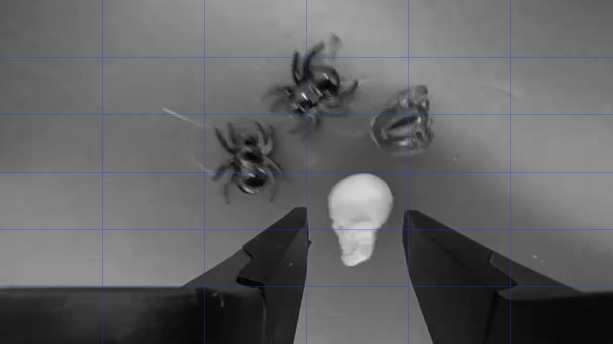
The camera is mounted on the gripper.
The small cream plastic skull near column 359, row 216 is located 0.005 metres from the end effector's fingertips.
